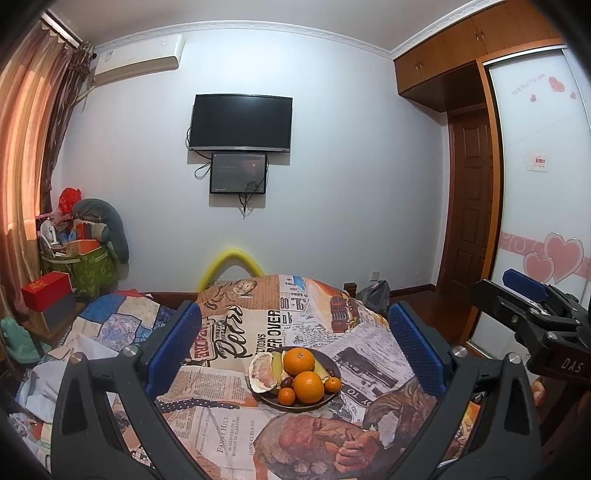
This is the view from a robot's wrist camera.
1. At what distance from the camera does the dark round plate at (x=332, y=364) appear, in m? Roughly is fine.
0.5 meters.
2. Quick one: point (x=340, y=297) or the TV at (x=240, y=122), which is farther out from the camera?
The TV at (x=240, y=122).
3. Please tell me the depth of the patchwork quilt at (x=111, y=325) as seen from the camera. Answer in m. Roughly is fine.
0.7 meters.
4. Need depth of the newspaper-print cloth at (x=229, y=417) from the camera. Answer in m. Roughly is fine.
0.3 meters.
5. From the camera, how far is point (x=280, y=122), in m? Roughly is fine.
1.5 meters.
6. I need to know: is point (x=162, y=230) nearer the camera than point (x=464, y=226) is? Return a boolean.
True
7. Is point (x=234, y=284) less than 2 meters from the camera? Return a boolean.
True
